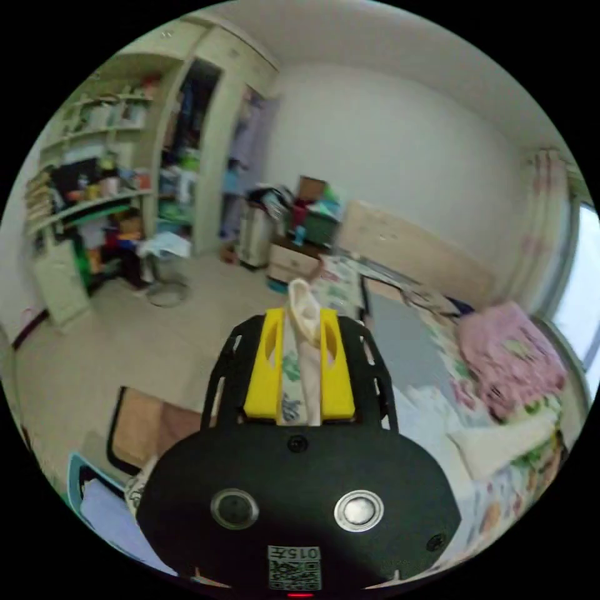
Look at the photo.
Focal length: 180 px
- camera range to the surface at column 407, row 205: 1.46 metres
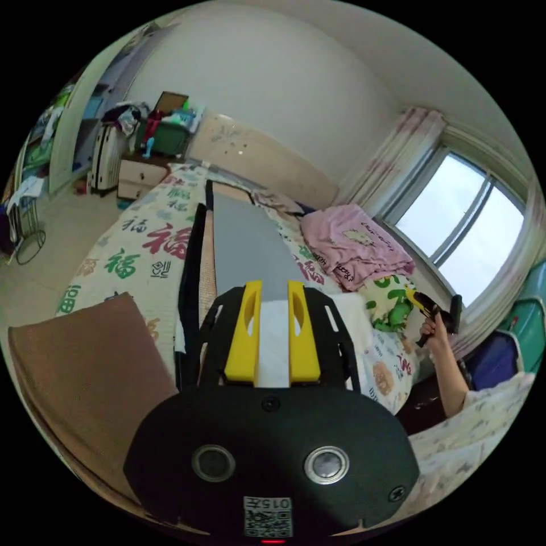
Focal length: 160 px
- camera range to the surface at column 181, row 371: 0.26 metres
